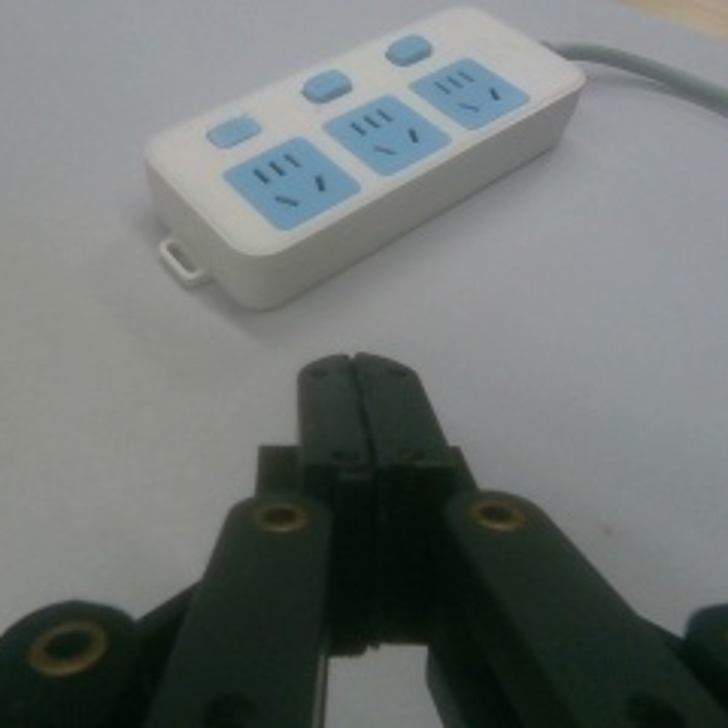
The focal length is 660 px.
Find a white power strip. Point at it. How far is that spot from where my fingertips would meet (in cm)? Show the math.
Where the fingertips would meet: at (345, 402), depth ≈ 11.2 cm
White power strip: at (320, 165), depth ≈ 22.1 cm
Ahead = object depth - fingertip depth = 22.1 - 11.2 = 10.9 cm
Right of the fingertips ≈ 0.0 cm
Down from the fingertips ≈ -7.3 cm
Distance = √(ahead² + right² + down²) = √(10.9² + 0.0² + (-7.3)²) = 13.1 cm
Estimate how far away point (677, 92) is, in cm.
30.0
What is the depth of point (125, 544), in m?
0.179
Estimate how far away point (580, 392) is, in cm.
21.0
